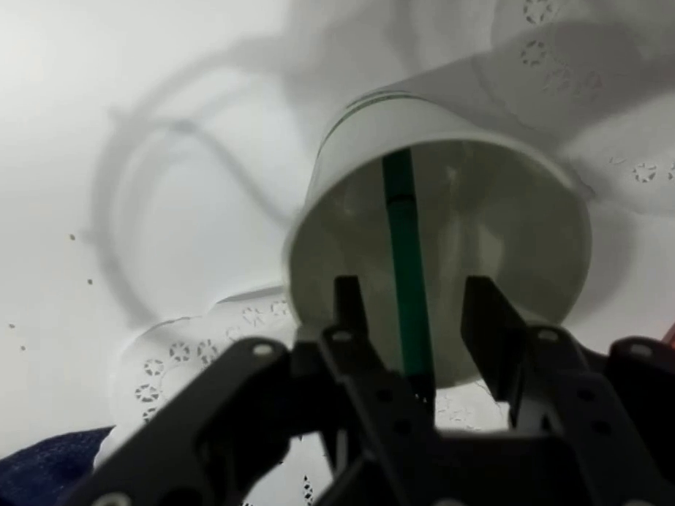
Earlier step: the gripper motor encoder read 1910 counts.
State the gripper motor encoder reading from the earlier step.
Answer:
1910 counts
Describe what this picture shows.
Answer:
A black gripper reaches towards a white cup with a green stick-like object in it, on a white surface with lacy paper doilies.
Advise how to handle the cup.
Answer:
Grip it gently and keep it steady.
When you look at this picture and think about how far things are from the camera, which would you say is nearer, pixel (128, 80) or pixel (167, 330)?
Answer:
pixel (128, 80)
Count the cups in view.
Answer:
There is one cup.
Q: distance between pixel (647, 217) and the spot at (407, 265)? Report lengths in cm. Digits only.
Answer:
15.4
